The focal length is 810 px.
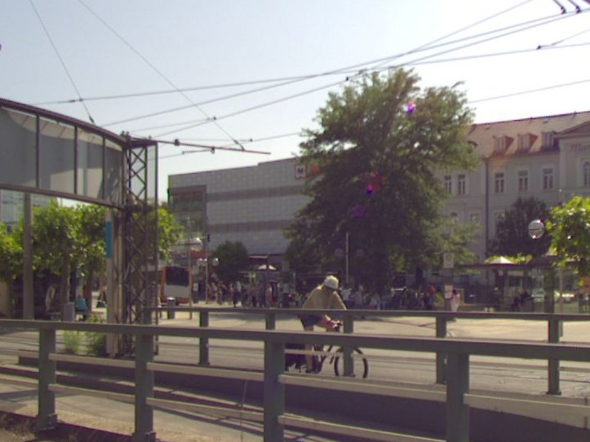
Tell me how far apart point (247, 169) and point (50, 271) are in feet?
40.1

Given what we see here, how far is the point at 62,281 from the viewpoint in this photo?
33432mm

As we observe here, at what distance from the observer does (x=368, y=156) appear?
5364 centimetres

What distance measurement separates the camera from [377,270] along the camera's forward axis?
49.3 m

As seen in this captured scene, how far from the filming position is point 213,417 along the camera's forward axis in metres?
11.8

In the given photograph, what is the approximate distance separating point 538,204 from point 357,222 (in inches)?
1245

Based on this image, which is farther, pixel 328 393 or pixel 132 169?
pixel 132 169

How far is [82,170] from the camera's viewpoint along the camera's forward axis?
1328 centimetres

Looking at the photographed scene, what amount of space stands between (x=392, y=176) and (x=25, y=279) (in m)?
24.3

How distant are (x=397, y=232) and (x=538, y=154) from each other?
104ft

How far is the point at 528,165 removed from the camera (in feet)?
252

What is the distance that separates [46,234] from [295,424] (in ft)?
76.3

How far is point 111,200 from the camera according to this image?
565 inches

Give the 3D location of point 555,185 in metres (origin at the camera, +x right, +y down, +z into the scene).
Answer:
(24.26, -3.17, 75.38)

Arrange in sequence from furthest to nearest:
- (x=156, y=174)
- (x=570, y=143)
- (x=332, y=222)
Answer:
(x=570, y=143)
(x=332, y=222)
(x=156, y=174)

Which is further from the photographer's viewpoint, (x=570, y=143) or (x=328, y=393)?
(x=570, y=143)

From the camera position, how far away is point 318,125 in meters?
53.8

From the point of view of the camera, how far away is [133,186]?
1494 cm

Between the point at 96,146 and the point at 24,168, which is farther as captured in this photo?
the point at 96,146

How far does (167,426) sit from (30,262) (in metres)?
23.4

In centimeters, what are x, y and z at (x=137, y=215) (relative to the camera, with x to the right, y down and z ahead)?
(-280, -9, 1466)

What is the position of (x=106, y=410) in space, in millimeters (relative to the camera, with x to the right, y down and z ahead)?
(-3052, 2999, 13166)

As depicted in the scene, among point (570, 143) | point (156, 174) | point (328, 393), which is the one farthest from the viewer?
point (570, 143)
